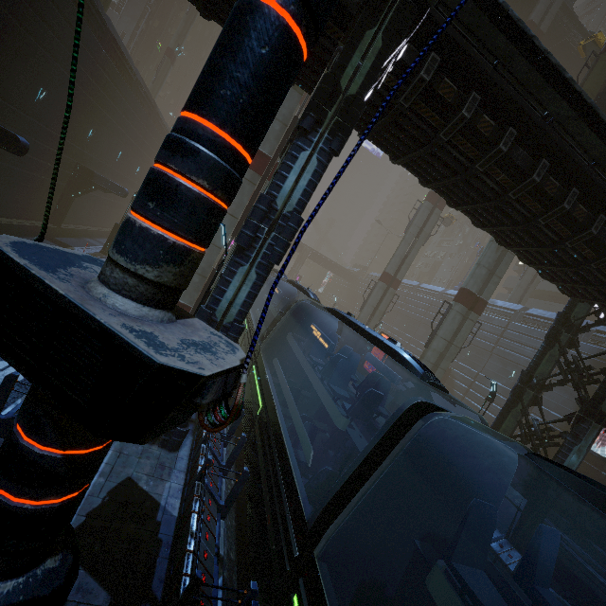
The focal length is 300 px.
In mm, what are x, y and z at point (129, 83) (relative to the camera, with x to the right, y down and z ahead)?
(-14031, -17702, 24469)

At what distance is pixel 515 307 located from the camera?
3138 centimetres

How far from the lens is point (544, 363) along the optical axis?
13.8 metres

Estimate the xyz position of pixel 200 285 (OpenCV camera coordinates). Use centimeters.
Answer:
(-555, -95, 1636)

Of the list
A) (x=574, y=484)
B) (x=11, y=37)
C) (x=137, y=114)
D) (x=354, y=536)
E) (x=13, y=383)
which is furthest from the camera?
(x=137, y=114)

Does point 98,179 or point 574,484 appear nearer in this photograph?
point 574,484

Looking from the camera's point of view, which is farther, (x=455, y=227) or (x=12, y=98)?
(x=455, y=227)

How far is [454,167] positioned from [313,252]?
181ft

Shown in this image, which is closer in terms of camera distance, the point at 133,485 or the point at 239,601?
the point at 239,601

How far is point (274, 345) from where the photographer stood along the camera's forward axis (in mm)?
12188

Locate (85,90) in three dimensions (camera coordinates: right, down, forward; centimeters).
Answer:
(-1378, -1348, 1922)

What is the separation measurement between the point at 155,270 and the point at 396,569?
581cm

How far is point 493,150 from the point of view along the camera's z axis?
762 centimetres

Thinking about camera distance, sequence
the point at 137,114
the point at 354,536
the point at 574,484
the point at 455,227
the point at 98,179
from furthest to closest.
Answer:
the point at 455,227
the point at 137,114
the point at 98,179
the point at 354,536
the point at 574,484

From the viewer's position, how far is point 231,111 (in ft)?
3.03

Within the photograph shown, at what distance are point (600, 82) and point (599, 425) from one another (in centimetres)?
2164

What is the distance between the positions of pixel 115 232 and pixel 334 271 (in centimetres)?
4806

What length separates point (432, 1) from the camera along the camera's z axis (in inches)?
262

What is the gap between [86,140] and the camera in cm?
2214

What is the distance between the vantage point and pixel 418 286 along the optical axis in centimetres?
4700

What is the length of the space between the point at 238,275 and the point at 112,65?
23.0 m

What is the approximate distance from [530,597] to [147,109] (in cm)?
3825

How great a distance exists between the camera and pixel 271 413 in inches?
326
